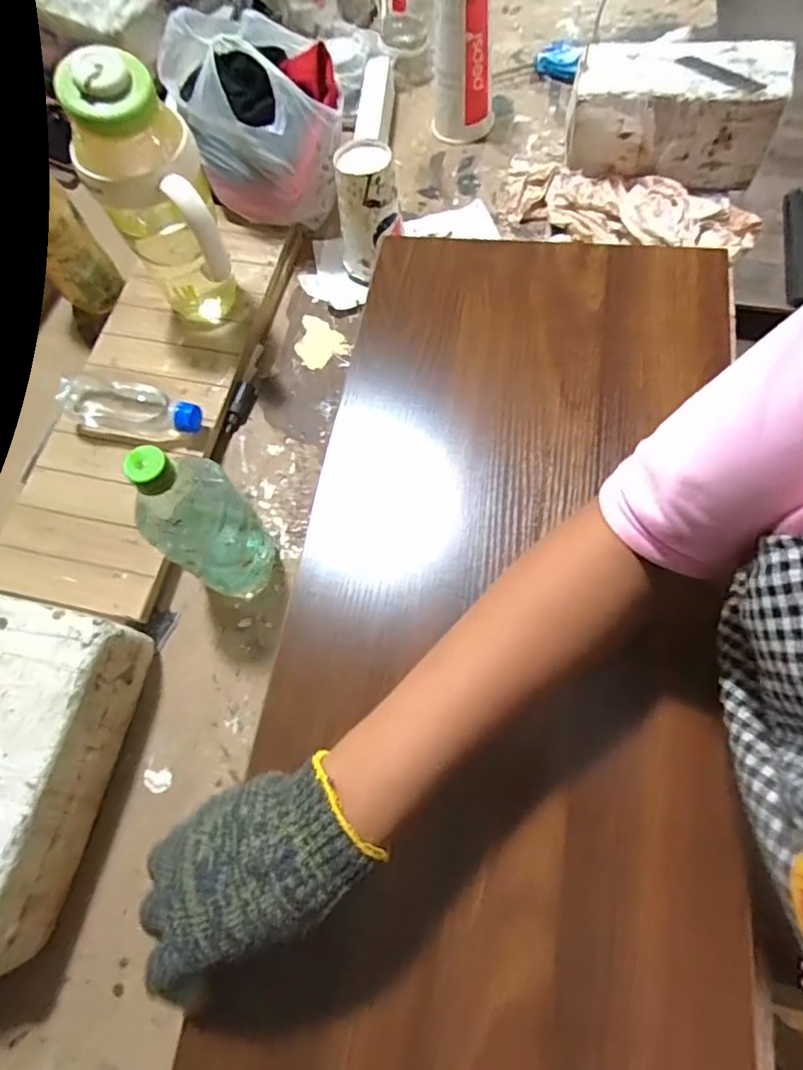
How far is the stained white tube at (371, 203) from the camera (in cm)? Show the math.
Edges: (353, 140), (368, 285)
Physical span ≈ 16.7 cm
Span in pixels = √((368 − 353)² + (285 − 140)²) = 146 px
Focal length ≈ 560 px
Depth = focal length × physical span ÷ span in pixels = 560 × 16.7 ÷ 146 = 64.1 cm
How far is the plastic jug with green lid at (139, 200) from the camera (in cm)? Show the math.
Edges: (62, 58), (235, 302)
Physical span ≈ 29.1 cm
Span in pixels = √((235 − 62)² + (302 − 58)²) = 299 px
Depth = focal length × physical span ÷ span in pixels = 560 × 29.1 ÷ 299 = 54.5 cm
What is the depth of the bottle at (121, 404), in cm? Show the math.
Edges: (56, 399), (203, 419)
Physical span ≈ 15.7 cm
Span in pixels = √((203 − 56)² + (419 − 399)²) = 148 px
Depth = focal length × physical span ÷ span in pixels = 560 × 15.7 ÷ 148 = 59.4 cm
